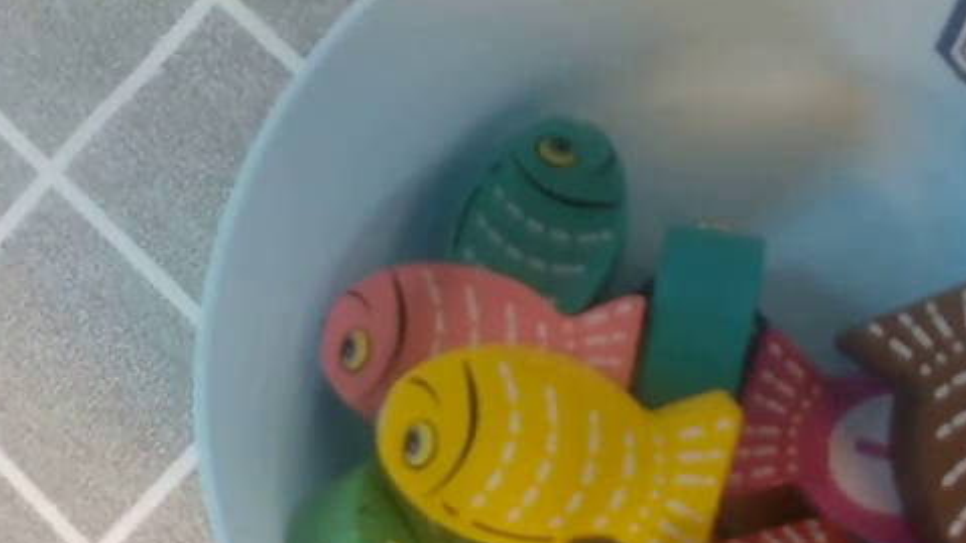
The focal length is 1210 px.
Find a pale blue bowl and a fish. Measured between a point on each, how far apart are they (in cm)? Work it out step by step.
Pale blue bowl: at (747, 35), depth ≈ 16.2 cm
Fish: at (416, 311), depth ≈ 15.3 cm
Offset across the image ≈ 5.8 cm
Depth offset = 16.2 − 15.3 = 0.9 cm
Distance = √(offset across the image² + depth offset²) = √(5.8² + 0.9²) = 5.9 cm
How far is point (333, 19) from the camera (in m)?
0.186
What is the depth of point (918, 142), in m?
0.162
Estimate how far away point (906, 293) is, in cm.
16.6
